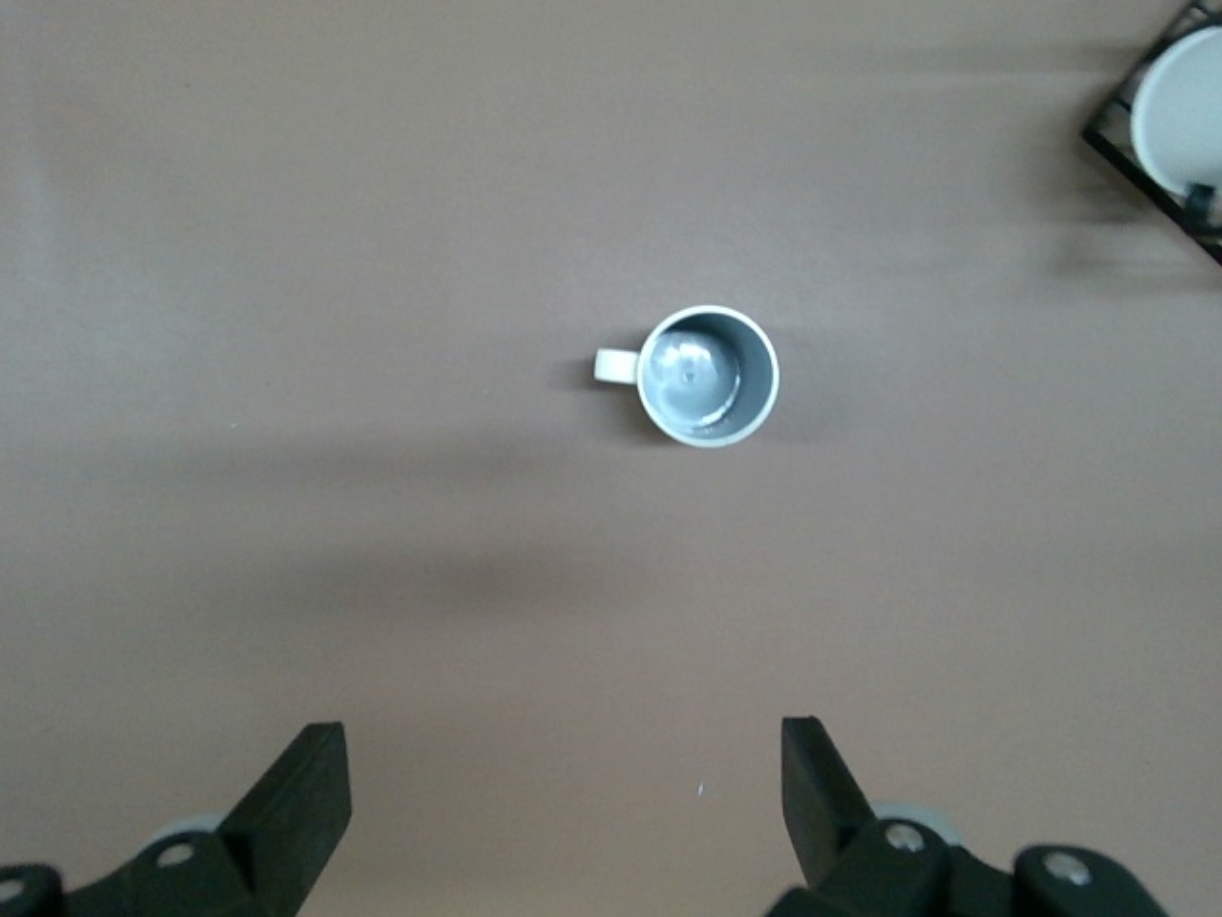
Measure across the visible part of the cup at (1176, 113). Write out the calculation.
Physical size ≈ 8.4 cm
Edge pixels: (1176, 42), (1176, 193)
Apparent size = 193 - 42 = 151 px
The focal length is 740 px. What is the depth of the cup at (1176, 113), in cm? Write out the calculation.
Distance = focal length * physical size / apparent size = 740 * 8.4 / 151 = 41.2 cm
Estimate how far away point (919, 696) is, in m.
0.55
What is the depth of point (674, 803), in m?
0.56
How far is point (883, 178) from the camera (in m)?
0.50
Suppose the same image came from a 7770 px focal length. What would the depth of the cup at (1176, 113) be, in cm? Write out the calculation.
Distance = focal length * physical size / apparent size = 7770 * 8.4 / 151 = 432.2 cm
